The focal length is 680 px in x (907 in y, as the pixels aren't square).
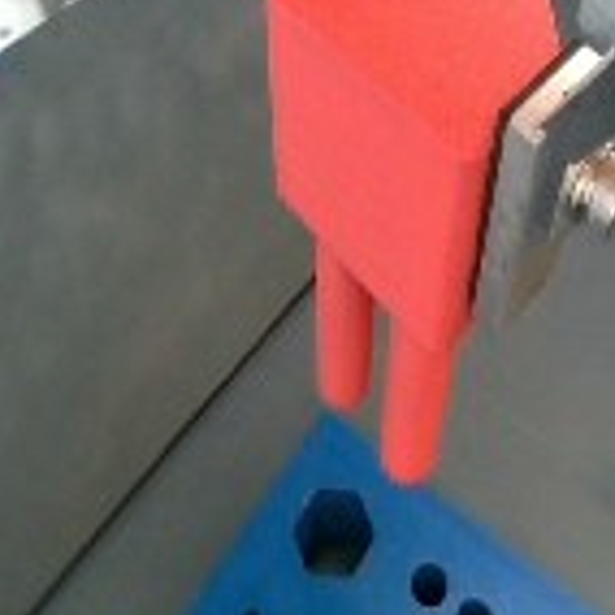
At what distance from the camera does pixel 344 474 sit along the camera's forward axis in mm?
380

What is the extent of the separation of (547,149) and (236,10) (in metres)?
0.433

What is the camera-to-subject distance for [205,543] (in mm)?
420

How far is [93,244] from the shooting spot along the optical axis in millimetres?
435

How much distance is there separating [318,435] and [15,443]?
17.5cm

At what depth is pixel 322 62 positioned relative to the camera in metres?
0.127

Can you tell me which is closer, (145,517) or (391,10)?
(391,10)

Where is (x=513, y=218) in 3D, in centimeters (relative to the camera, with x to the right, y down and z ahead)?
(3.4, -1.1, 11.1)

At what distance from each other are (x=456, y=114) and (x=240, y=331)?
0.381 metres

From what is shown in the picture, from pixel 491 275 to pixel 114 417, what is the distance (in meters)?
0.354

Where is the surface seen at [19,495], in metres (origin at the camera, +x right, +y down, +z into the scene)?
(-0.165, 0.082, 0.402)

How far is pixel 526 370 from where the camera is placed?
0.467 metres

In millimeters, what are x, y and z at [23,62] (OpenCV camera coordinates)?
(-169, -110, 419)

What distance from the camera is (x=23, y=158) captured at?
16.37 inches

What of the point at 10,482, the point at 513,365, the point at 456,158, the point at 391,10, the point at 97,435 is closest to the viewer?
the point at 456,158

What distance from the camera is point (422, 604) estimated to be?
0.370m

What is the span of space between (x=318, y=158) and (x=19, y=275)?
0.320 meters

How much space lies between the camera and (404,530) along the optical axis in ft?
1.175

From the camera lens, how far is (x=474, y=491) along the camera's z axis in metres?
0.423

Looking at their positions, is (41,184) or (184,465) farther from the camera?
(184,465)

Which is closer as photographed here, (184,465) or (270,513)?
(270,513)

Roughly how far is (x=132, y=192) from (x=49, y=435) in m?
0.125

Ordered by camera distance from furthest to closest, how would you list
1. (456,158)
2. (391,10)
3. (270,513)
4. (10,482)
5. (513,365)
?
1. (513,365)
2. (10,482)
3. (270,513)
4. (391,10)
5. (456,158)
